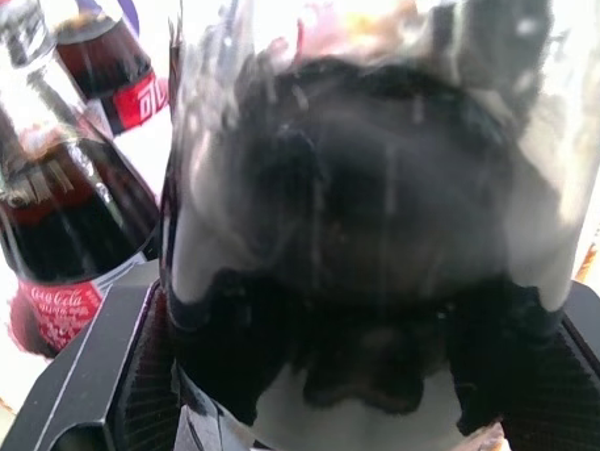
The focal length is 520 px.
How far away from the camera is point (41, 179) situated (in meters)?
0.14

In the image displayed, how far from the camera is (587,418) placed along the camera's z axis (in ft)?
0.21

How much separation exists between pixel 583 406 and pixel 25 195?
0.14 m

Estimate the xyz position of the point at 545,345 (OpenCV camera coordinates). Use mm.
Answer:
(32, 16, 70)

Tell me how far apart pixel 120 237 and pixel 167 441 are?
0.09 meters

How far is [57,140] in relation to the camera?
0.14m

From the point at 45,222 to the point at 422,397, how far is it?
0.391ft

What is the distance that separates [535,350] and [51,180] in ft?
0.41

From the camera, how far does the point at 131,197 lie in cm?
15.2

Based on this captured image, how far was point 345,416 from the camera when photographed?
0.06 meters

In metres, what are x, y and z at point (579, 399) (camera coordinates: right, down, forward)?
(0.035, 0.022, 0.067)

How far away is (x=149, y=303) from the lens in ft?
0.24

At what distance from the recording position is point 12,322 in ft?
0.53

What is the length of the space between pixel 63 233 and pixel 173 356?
0.09 m

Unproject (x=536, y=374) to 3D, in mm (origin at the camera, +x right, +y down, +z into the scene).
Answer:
(32, 20, 73)

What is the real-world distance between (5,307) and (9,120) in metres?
0.07

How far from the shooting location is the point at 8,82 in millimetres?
122

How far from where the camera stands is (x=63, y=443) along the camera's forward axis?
5.4 centimetres
